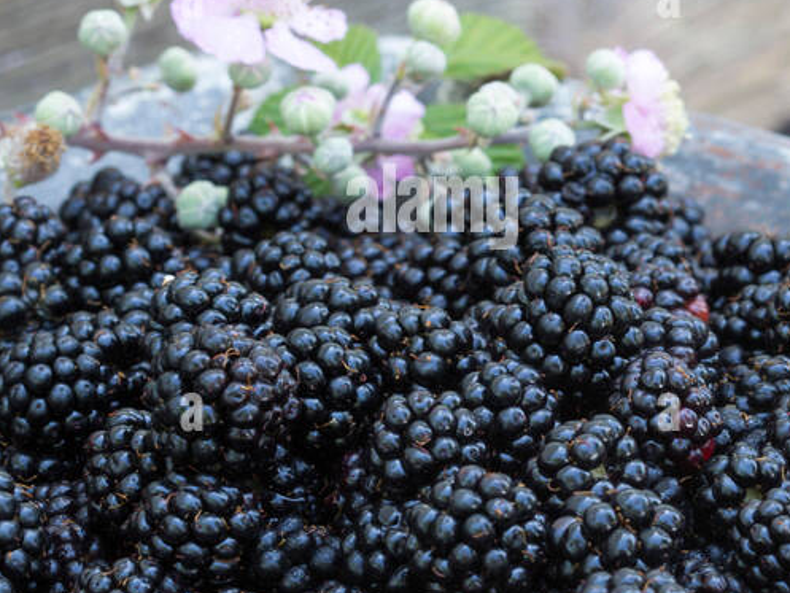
* **the ripe black blackberry at <569, 320> grip opening:** 21 millimetres
